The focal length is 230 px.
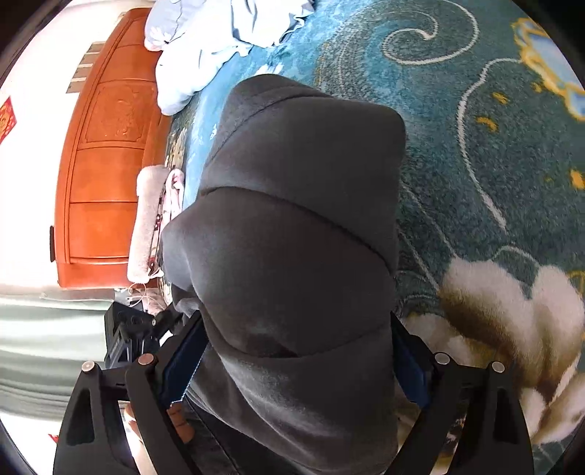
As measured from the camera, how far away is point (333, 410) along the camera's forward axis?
6.9cm

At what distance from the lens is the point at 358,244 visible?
0.080m

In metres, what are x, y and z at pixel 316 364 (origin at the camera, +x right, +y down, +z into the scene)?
(0.008, 0.039, 0.071)

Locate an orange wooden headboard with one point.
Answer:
(106,164)

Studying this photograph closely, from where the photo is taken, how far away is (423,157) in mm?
95

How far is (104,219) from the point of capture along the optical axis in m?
0.726

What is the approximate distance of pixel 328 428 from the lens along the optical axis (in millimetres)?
67

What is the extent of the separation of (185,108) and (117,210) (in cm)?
52.9

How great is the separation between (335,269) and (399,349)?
49 mm

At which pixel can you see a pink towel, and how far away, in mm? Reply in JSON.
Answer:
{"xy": [147, 223], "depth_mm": 490}

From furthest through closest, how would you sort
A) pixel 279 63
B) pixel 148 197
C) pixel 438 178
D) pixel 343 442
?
pixel 148 197 > pixel 279 63 > pixel 438 178 > pixel 343 442

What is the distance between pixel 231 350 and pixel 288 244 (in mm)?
45

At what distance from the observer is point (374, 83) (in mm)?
110

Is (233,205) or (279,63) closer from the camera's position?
(233,205)

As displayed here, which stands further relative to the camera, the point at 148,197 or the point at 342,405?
the point at 148,197

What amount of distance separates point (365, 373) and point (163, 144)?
109.7 centimetres

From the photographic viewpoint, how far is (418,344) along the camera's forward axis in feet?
0.261

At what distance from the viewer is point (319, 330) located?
0.072 m

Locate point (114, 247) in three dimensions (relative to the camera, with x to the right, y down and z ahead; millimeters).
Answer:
(-794, -17, 772)
